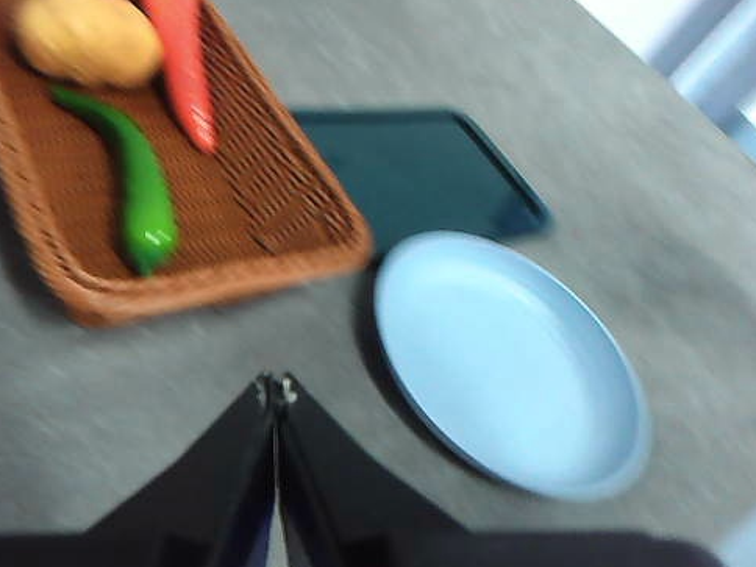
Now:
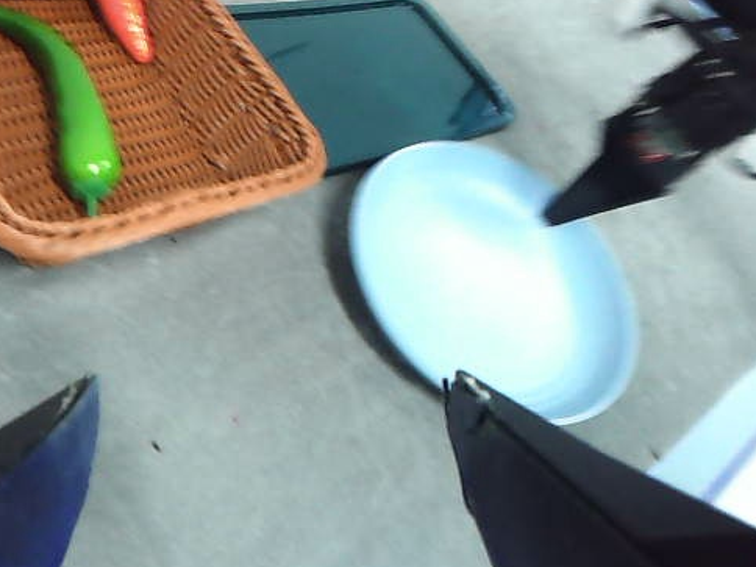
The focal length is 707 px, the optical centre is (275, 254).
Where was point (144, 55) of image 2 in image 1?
[208, 146]
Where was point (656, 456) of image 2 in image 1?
hidden
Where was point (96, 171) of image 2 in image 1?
[154, 240]
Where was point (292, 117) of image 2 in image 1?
[342, 205]
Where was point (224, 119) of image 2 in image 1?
[276, 205]
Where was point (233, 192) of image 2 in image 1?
[281, 267]
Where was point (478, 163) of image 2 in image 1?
[519, 265]
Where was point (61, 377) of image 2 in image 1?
[100, 433]
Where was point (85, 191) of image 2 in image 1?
[141, 259]
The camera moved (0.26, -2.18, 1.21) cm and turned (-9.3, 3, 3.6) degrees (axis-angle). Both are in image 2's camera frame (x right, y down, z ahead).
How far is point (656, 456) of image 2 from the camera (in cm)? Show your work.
Match in image 1: hidden, so can't triangulate
Depth by eye: about 45.1 cm
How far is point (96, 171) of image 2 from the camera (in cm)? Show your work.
Match in image 1: (154, 240)
Lens distortion: small
With the camera's turn undone = (154, 240) rotated by (9.3, -3, -3.6) degrees = (109, 132)
Disparity in y = 132 - 171 = -39 px
Pixels from centre = 132 - 254 = -122 px
Depth = (focal length * move down - pixels from centre * move ahead) / disparity = (707 * (-2.18) - (-122) * 1.21) / (-39) = (-1541.26 - (-147.62)) / (-39) = -1393.64 / (-39) = 35.7 cm
